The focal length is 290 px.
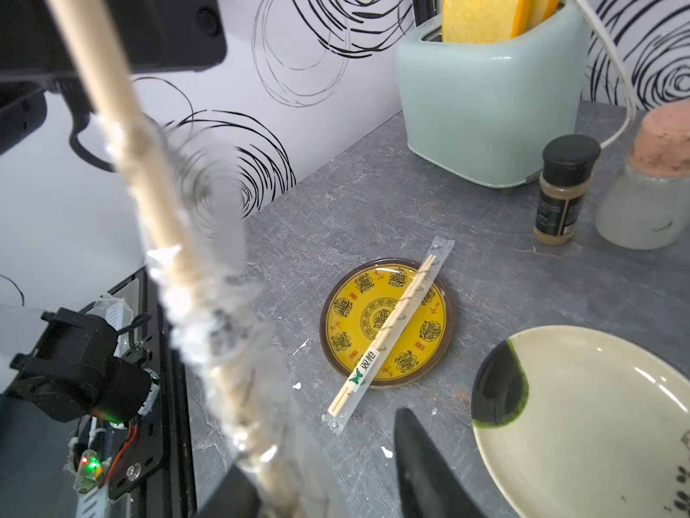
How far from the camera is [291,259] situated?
464 mm

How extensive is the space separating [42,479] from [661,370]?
2.198ft

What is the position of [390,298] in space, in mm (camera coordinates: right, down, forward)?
(54, 44, 352)

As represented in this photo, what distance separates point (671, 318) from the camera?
9.89 inches

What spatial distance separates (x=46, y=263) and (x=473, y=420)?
2.378ft

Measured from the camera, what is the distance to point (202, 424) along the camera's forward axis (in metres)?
0.339

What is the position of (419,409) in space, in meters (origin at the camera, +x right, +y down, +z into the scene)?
(0.069, 0.131, 0.273)

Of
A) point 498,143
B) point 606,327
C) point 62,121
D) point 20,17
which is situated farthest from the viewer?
point 62,121

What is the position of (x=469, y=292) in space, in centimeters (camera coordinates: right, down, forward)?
(13.9, 3.4, 32.7)

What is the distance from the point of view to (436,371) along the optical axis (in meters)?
0.288

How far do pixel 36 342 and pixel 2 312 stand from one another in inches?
1.48

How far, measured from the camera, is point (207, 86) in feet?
1.669

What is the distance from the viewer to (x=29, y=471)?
377 mm

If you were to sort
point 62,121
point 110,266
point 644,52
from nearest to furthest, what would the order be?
point 644,52, point 62,121, point 110,266

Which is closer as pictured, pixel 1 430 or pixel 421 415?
pixel 421 415

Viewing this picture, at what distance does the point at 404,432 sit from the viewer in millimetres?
82

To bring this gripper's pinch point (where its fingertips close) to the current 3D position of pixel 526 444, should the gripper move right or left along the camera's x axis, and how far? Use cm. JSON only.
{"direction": "right", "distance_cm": 14.3}

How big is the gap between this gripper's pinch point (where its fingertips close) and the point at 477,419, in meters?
0.193

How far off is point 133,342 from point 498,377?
0.491m

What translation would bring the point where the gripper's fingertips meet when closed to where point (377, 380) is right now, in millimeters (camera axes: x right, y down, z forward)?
(34, 62, 194)

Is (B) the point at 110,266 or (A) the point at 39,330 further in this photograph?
(B) the point at 110,266

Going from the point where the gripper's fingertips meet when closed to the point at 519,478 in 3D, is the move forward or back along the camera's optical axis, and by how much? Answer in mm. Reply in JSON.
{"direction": "forward", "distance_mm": 121}

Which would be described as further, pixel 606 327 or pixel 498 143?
pixel 498 143

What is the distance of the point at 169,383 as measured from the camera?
1.273 feet

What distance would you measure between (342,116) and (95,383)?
60.5 centimetres

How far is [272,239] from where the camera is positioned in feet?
1.683

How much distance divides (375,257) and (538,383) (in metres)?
0.221
